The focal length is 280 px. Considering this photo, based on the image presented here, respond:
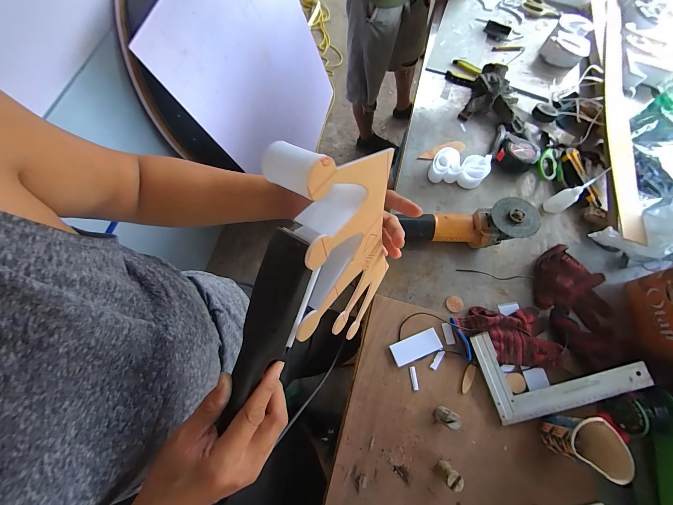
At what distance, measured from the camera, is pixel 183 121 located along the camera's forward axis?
892 mm

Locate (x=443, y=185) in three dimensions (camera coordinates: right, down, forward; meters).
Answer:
(0.253, -0.159, 0.670)

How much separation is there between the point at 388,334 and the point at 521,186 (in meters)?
0.480

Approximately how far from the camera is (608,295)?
1.889ft

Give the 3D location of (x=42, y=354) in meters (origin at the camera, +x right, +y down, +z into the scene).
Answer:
(-0.225, 0.078, 0.216)

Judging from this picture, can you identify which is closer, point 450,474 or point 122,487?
point 122,487

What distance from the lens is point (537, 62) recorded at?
80.4 centimetres

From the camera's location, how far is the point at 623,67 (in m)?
0.753

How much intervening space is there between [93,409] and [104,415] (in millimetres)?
13

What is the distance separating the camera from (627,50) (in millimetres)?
752

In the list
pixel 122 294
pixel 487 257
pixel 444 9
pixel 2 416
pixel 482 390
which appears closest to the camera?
pixel 2 416

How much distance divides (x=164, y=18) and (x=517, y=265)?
1070mm

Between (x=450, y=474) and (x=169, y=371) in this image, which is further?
(x=450, y=474)

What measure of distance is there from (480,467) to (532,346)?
22.5 cm

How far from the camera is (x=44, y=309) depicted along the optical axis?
8.16 inches

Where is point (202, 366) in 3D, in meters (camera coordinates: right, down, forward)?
(-0.171, 0.145, 0.360)

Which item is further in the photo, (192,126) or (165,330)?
(192,126)

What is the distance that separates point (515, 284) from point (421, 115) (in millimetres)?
468

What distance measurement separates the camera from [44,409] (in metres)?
0.223

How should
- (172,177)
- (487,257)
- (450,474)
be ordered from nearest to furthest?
(172,177)
(450,474)
(487,257)

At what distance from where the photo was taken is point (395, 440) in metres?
0.477

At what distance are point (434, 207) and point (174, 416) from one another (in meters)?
0.597

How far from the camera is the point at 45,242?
0.213m
